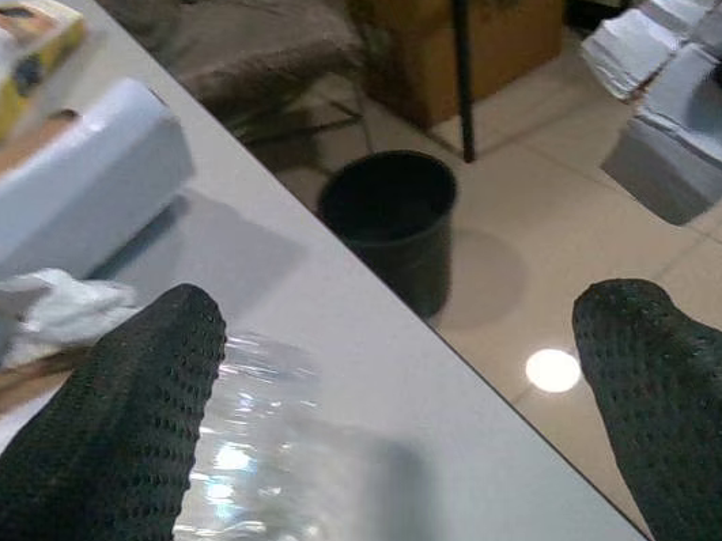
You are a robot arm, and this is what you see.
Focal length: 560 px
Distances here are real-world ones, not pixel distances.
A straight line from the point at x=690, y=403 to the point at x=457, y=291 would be 102.1cm long.
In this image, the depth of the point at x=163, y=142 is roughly 21.9cm.
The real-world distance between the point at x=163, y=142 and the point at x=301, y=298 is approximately 8.6cm.
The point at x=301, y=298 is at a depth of 24.8cm.
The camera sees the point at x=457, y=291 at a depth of 107.8cm.
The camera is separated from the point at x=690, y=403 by 6.9cm.
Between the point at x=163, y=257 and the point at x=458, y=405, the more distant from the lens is the point at x=163, y=257.
